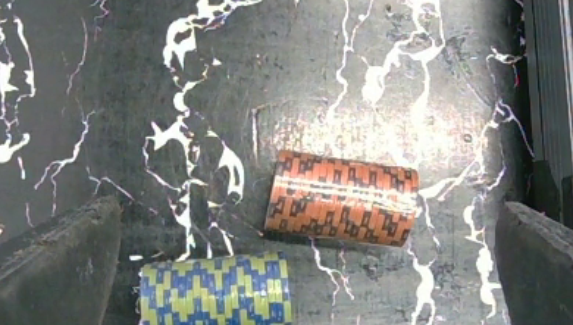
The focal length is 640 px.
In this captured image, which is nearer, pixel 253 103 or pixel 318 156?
pixel 318 156

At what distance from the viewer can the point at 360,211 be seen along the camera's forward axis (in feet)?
0.96

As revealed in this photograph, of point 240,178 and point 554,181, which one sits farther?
point 240,178

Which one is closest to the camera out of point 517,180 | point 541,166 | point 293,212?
point 293,212

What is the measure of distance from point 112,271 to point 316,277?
0.19 meters

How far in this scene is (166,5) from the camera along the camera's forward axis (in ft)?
1.12

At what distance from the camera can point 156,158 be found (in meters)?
0.33

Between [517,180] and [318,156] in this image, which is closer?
[318,156]

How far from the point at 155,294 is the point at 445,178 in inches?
6.28

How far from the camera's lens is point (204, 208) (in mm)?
328

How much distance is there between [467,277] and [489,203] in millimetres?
41

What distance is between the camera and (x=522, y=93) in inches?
13.53

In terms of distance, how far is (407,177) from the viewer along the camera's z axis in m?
0.30

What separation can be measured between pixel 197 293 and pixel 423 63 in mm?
170

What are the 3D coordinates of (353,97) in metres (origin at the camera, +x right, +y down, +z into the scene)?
(0.036, -0.035, 0.339)

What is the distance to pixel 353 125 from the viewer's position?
13.27 inches

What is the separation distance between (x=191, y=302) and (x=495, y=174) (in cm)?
17.2

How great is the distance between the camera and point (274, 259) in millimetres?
295

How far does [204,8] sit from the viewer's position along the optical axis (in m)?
0.34

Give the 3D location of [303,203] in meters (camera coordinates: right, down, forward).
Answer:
(0.008, 0.019, 0.292)

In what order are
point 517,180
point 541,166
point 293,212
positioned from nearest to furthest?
point 293,212
point 541,166
point 517,180

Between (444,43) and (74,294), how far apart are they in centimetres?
27.0

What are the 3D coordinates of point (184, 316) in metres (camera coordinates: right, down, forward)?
(-0.044, 0.068, 0.283)
